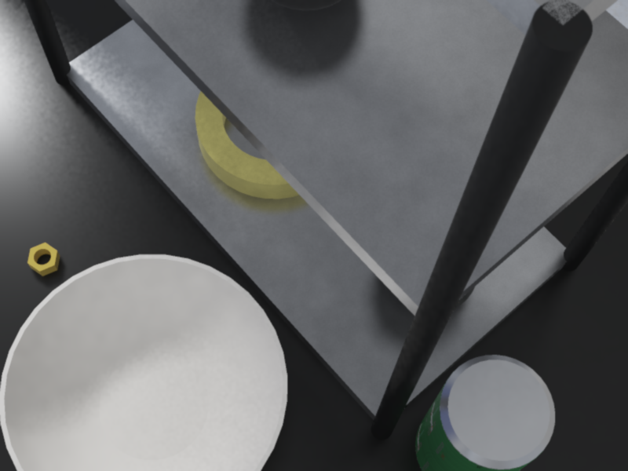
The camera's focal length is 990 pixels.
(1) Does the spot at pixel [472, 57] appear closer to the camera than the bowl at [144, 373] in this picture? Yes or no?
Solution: yes
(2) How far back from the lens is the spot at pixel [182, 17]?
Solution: approx. 51.2 cm
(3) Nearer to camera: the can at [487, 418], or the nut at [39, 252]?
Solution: the can
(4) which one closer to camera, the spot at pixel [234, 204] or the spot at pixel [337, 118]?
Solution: the spot at pixel [337, 118]
